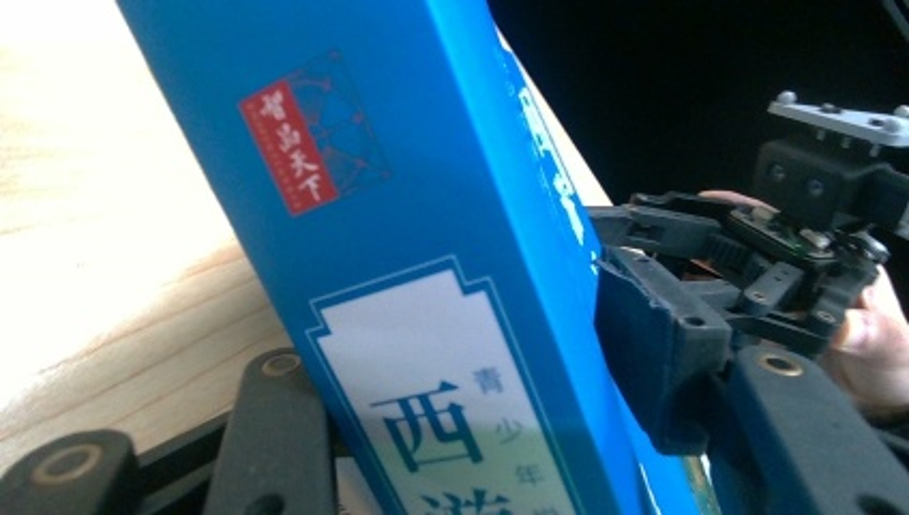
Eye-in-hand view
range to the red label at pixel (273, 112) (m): 0.054
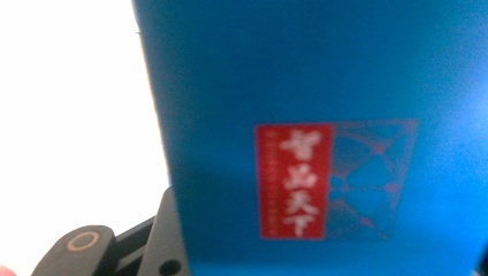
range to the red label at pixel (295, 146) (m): 0.048
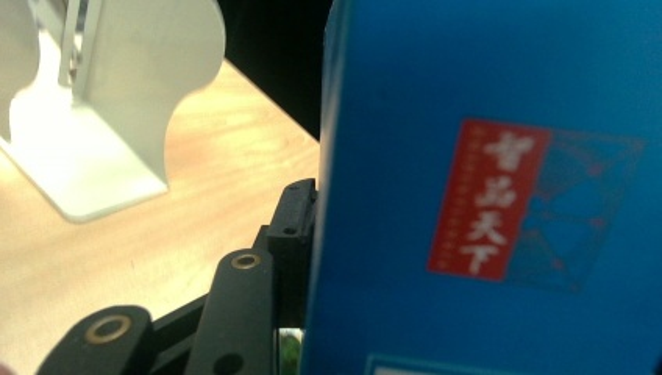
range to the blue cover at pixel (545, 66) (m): 0.045
